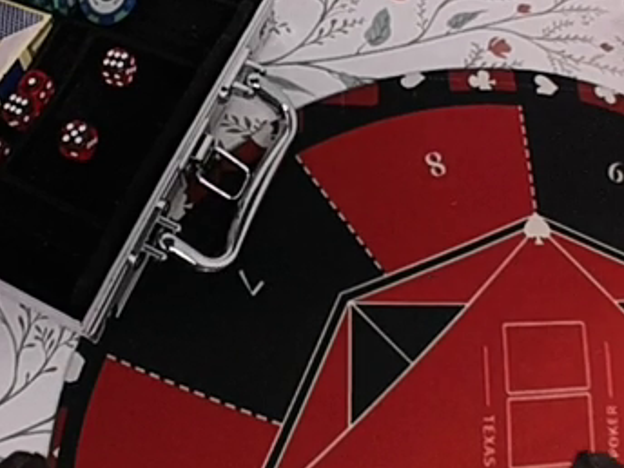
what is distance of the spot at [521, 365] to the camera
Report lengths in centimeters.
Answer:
~28.8 centimetres
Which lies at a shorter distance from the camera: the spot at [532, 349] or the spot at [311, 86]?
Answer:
the spot at [532, 349]
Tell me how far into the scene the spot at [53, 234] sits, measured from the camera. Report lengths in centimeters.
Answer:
~27.9 centimetres
